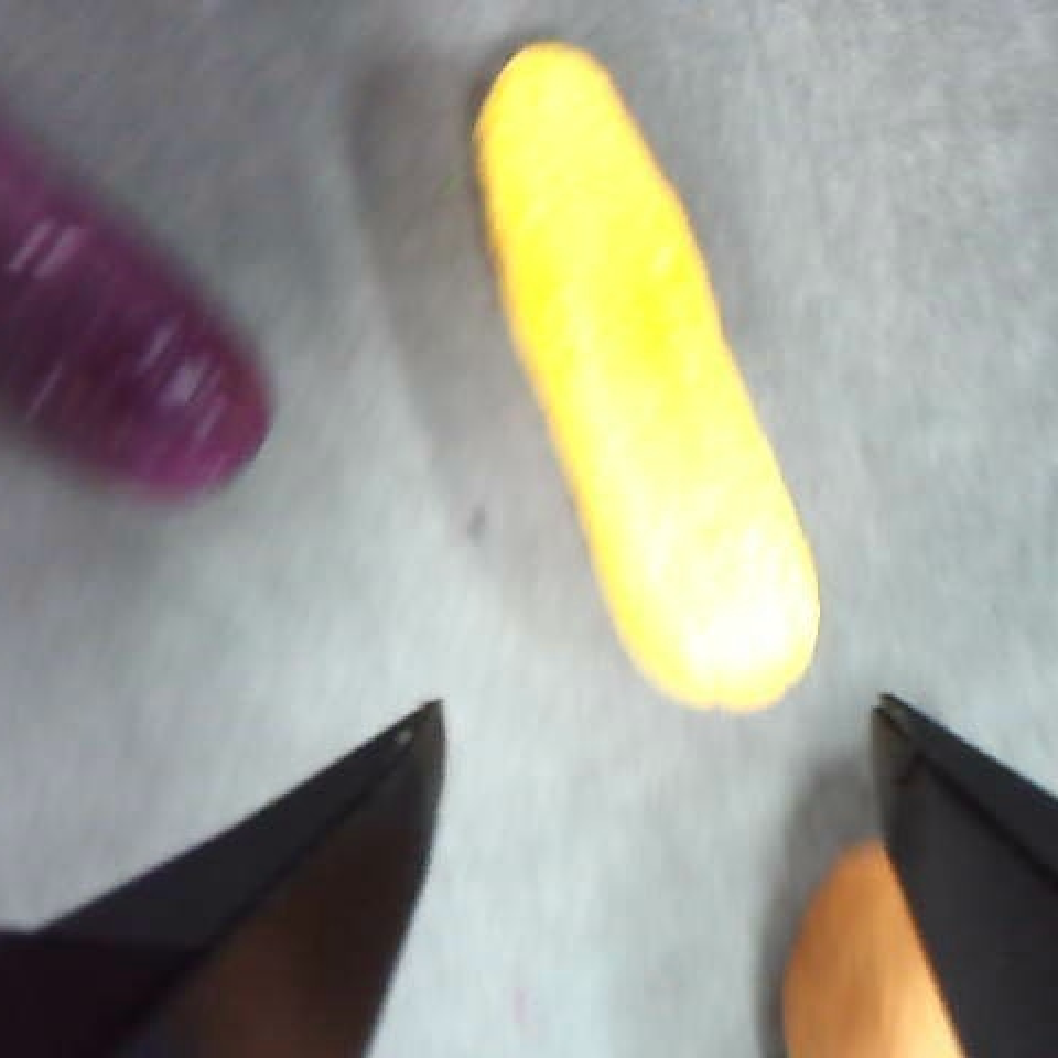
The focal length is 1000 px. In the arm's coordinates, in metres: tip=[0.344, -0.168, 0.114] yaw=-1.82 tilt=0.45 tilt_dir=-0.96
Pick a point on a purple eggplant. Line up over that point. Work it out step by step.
Purple eggplant: at (67, 314)
Going straight down, the gripper lands at: (528, 640)
Offset right in the image: about -0.083 m
Offset up in the image: about 0.062 m
Image right, in the arm's axes = (cos(yaw), sin(yaw)) = (cos(-1.82), sin(-1.82)) = (-0.247, -0.969)
Image up, in the arm's axes = (-sin(yaw), cos(yaw)) = (0.969, -0.247)
Move = offset right * image right + offset up * image up = -0.083 * (-0.247, -0.969) + 0.062 * (0.969, -0.247) = (0.081, 0.065) m
Target = tip + move = (0.344, -0.168) + (0.081, 0.065) = (0.425, -0.103) m
Distance to move = sqrt(0.081^2 + 0.065^2) = 0.104 m
Lined up before the move (within 0.02 m)? 0.104 >= 0.02, so no
